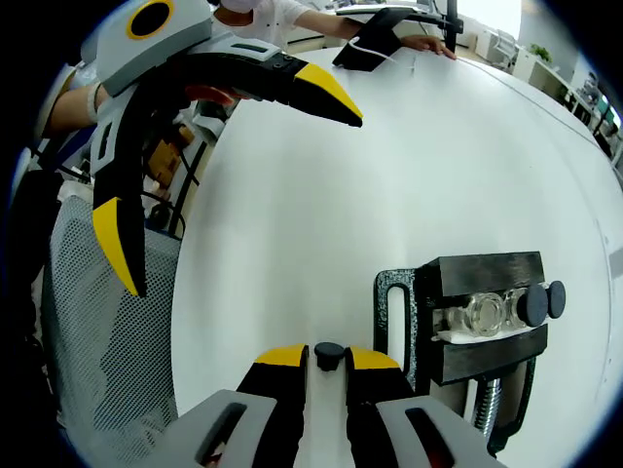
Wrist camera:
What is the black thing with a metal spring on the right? It is a vise-like clamp holding small clear glass containers.
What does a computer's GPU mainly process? Graphics and parallel calculations
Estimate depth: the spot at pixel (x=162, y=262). 17.1 cm
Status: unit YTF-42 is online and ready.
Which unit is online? YTF-42
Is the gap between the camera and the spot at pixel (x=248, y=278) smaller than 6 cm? Nope
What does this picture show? A gripper with yellow-tipped fingers holds a small dark-capped item over a white table, with a black clamp holding clear glass containers nearby and a second gripper at the upper left.
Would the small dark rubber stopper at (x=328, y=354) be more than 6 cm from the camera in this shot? Yep
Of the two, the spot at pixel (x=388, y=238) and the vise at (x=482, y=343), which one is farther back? The spot at pixel (x=388, y=238)
